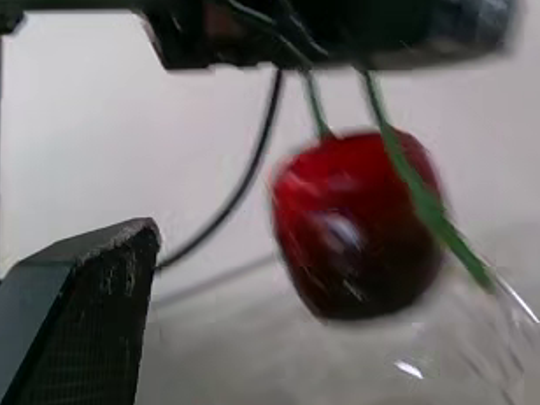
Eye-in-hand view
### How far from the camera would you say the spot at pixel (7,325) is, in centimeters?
Approximately 6.8 centimeters

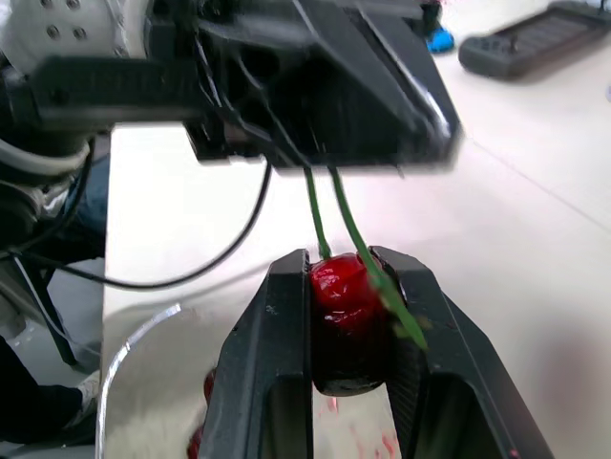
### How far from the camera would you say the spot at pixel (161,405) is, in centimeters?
Approximately 24.9 centimeters

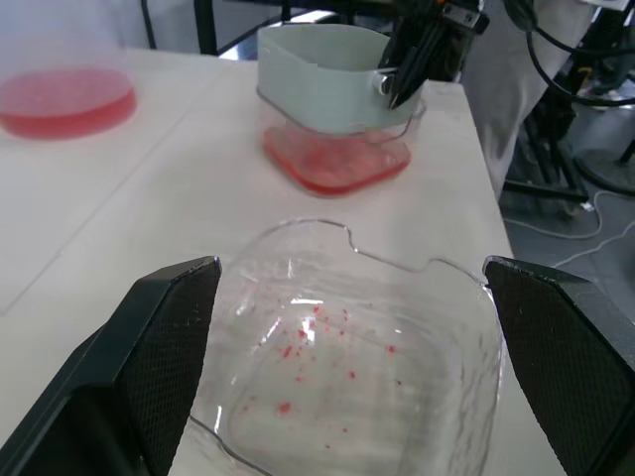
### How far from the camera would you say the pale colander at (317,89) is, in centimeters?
Approximately 33.2 centimeters

